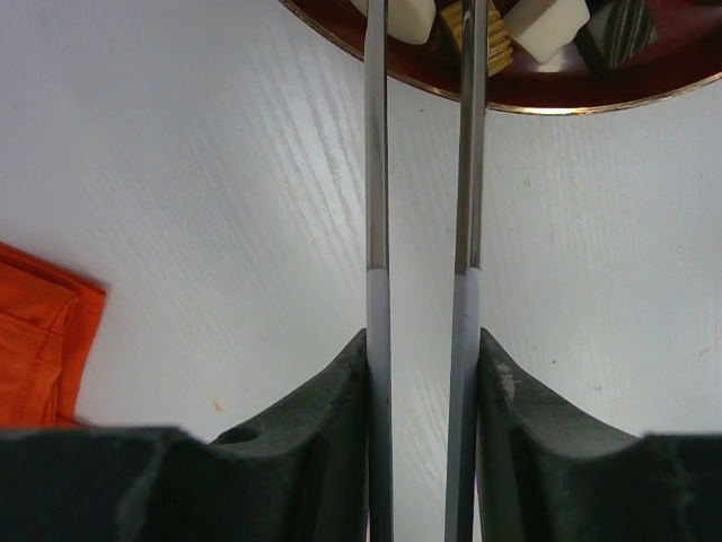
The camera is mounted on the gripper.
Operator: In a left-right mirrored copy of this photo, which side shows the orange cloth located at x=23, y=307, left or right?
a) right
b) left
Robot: a) right
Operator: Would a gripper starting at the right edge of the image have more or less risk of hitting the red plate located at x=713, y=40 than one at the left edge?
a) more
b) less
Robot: a) more
